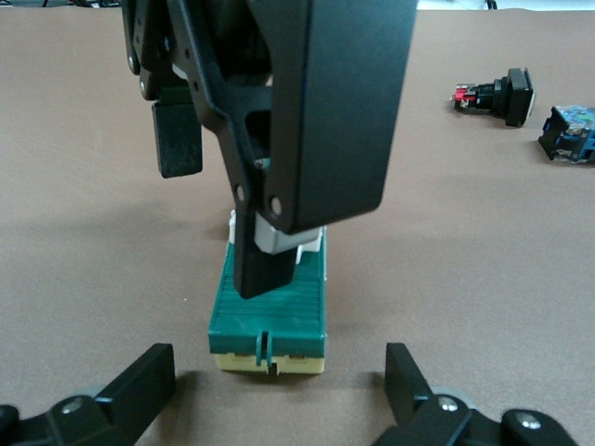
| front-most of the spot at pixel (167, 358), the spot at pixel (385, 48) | The spot at pixel (385, 48) |
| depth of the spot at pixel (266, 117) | 11 centimetres |
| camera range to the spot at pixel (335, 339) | 16 centimetres |
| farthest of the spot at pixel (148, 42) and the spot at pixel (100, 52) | The spot at pixel (100, 52) |
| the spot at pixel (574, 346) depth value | 16 centimetres |
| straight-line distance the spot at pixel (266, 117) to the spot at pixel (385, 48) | 4 centimetres |
